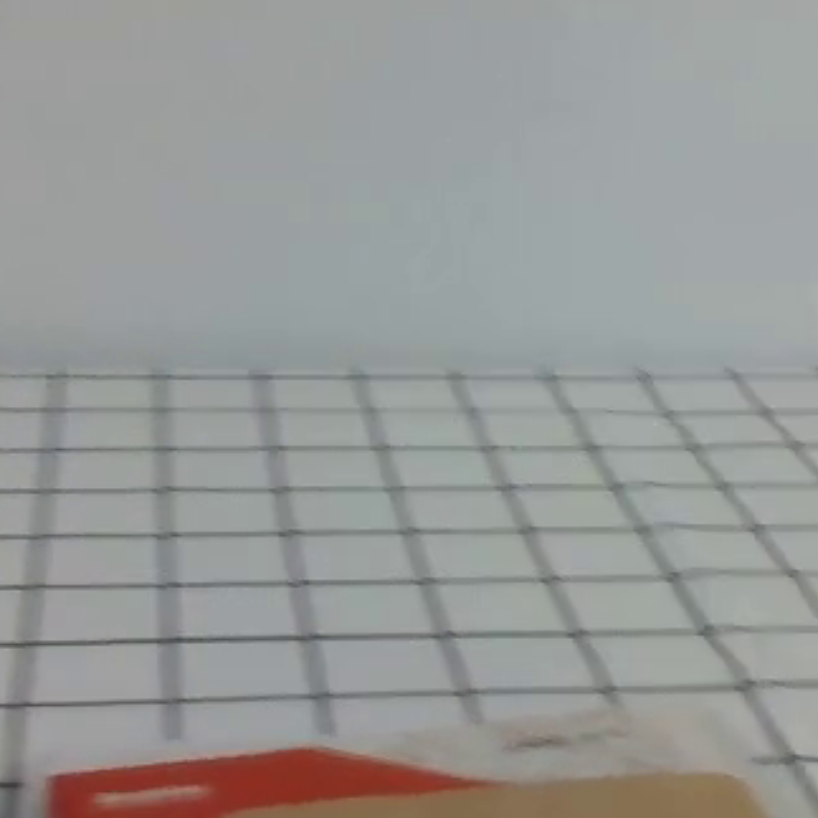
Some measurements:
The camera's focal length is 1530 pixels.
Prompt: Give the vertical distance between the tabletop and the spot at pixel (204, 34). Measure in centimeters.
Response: 15.6

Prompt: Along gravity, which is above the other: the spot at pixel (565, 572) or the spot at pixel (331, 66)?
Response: spot at pixel (331, 66)

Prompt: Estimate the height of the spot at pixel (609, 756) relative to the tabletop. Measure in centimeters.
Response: 2.4

